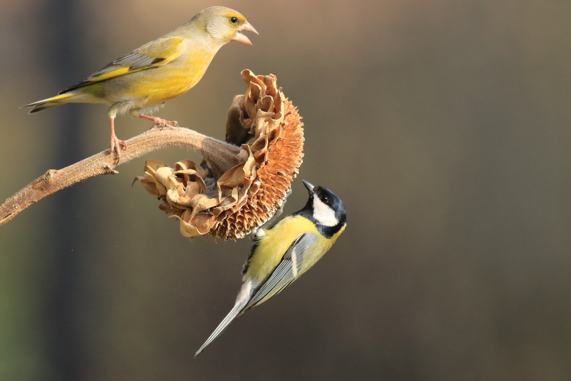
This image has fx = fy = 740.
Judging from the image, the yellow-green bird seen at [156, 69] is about 13.0cm long.
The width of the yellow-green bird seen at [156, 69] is 4.8cm.
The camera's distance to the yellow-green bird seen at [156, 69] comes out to 41.1cm.
